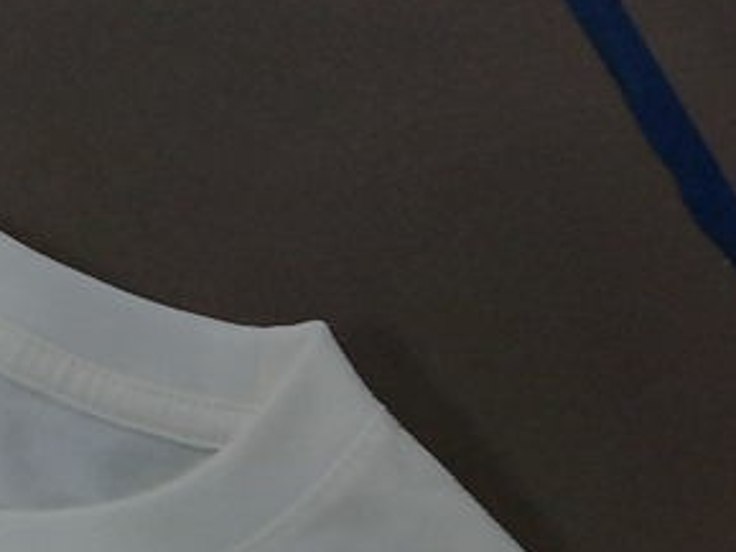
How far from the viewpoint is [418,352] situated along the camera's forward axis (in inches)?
10.27

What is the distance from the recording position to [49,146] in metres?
0.272

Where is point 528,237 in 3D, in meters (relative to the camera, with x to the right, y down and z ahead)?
(0.035, -0.008, 0.259)

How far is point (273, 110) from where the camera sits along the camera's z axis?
10.47 inches

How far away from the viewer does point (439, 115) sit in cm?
26.1

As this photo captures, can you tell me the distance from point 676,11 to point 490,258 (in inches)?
2.59

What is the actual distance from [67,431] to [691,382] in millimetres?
137

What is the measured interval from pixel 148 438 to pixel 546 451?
87 mm

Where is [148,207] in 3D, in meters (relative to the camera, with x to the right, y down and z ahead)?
(-0.051, -0.016, 0.269)

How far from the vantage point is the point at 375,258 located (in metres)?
0.262

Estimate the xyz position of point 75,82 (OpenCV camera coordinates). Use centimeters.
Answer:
(-6.9, -4.6, 27.2)

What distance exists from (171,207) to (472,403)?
0.081 metres

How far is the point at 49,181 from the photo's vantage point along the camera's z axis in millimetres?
272

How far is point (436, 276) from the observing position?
261mm

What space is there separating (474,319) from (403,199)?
0.031 meters

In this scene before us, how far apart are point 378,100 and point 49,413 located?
10.4 cm

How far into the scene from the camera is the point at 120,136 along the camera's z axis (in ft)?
0.886

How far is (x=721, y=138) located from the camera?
0.254 metres
